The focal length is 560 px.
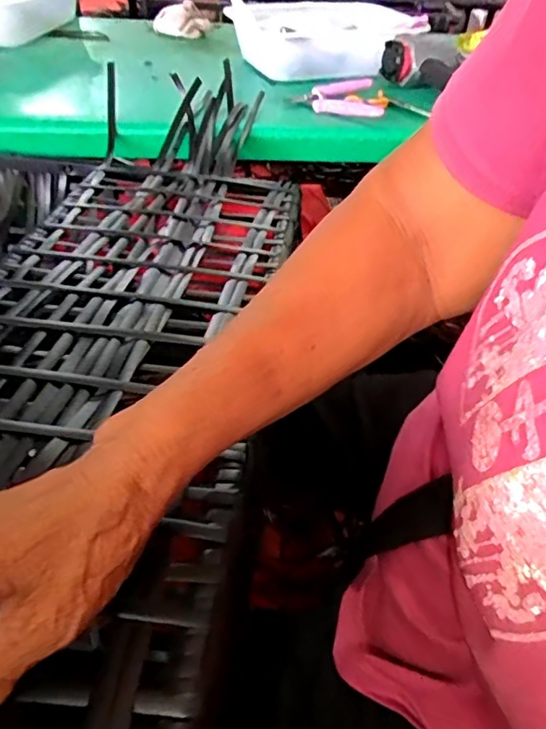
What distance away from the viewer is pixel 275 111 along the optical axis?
77.8cm

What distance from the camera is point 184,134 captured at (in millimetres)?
713

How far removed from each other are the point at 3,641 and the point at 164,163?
59.8 centimetres

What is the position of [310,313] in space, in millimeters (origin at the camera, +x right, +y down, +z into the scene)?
(19, -24, 282)

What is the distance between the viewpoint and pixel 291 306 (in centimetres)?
28.0

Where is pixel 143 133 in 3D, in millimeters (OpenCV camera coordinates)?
(-161, -287, 733)

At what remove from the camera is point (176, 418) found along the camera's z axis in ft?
0.79

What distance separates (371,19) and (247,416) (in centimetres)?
88.3

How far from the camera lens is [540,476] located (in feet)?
0.61

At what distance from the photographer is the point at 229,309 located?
45.2 cm

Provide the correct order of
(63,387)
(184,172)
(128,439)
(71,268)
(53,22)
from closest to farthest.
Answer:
(128,439), (63,387), (71,268), (184,172), (53,22)

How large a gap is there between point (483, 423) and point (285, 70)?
2.601 ft

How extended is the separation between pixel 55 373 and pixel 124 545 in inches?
7.41

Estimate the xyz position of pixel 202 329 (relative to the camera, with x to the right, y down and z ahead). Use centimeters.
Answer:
(-5.3, -2.6, 43.2)

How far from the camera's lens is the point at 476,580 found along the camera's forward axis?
8.54 inches

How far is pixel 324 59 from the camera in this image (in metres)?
0.87

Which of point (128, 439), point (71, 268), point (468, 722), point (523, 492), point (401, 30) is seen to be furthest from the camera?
point (401, 30)

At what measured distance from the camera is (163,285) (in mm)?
472

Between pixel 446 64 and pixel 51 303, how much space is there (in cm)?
73.2

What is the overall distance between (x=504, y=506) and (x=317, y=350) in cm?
11.7

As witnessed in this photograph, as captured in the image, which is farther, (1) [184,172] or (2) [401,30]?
(2) [401,30]

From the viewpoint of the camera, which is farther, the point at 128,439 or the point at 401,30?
the point at 401,30

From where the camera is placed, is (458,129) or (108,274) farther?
(108,274)
